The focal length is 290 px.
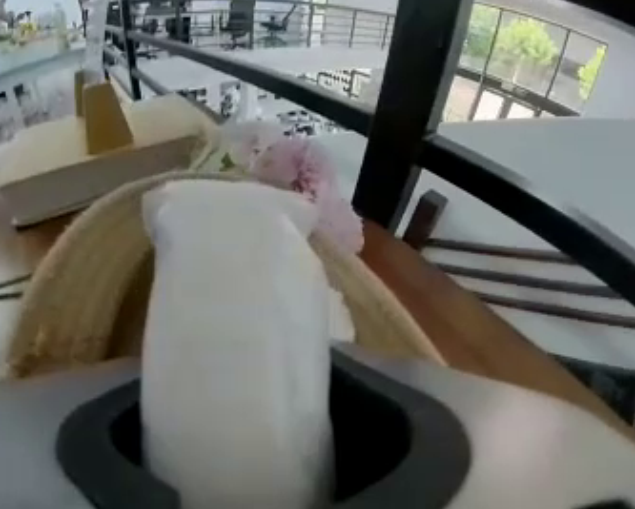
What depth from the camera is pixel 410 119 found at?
23.9 centimetres

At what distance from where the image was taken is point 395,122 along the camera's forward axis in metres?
0.250

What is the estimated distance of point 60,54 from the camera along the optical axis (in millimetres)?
691

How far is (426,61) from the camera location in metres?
0.201

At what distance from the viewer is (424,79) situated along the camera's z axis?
21.0cm

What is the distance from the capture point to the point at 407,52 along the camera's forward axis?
8.08 inches

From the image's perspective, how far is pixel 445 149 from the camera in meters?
0.250

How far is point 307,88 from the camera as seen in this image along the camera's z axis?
1.093 ft

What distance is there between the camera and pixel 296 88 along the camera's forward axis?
1.117ft
